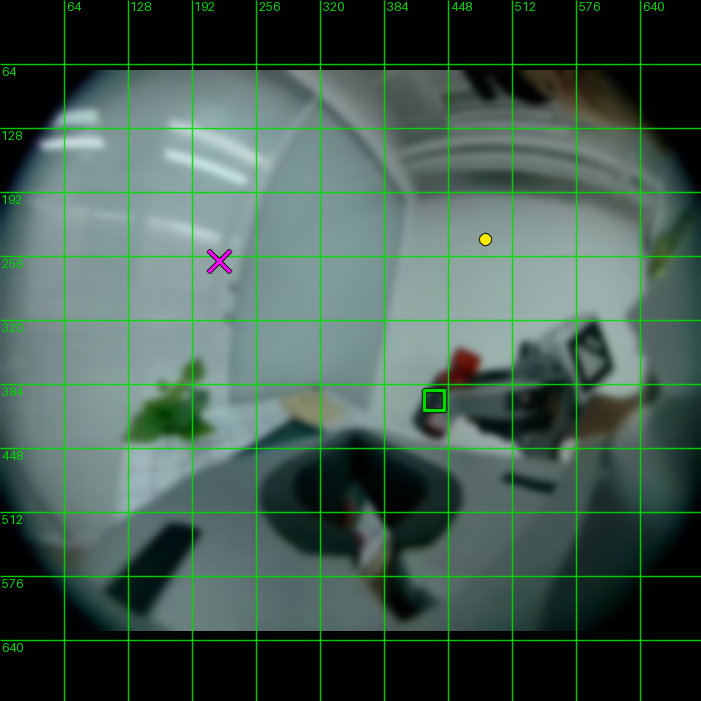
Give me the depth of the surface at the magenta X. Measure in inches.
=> 16.4
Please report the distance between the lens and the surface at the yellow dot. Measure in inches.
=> 35.1
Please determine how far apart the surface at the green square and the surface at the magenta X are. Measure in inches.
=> 26.7
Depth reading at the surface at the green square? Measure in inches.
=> 7.0
